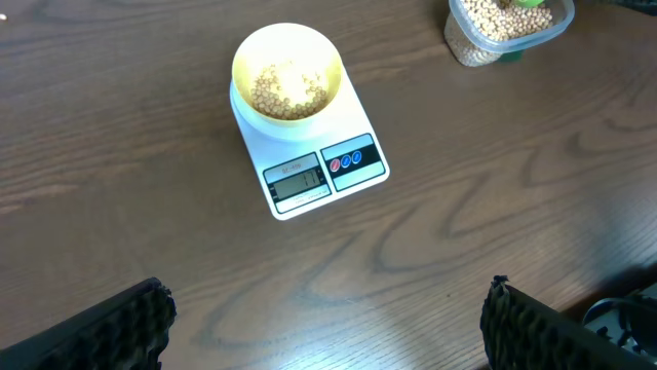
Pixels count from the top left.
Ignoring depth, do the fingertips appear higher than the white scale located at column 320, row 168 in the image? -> No
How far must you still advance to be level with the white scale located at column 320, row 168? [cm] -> Approx. 30 cm
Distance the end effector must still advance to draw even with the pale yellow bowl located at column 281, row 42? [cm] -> Approx. 34 cm
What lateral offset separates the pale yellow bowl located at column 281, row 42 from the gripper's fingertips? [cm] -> 6 cm left
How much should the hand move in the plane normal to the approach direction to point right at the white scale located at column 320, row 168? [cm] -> 1 cm left, 8 cm down
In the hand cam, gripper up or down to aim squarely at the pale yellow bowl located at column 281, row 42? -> Up
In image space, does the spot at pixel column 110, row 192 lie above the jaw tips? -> Yes
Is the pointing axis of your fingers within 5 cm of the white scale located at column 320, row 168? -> No
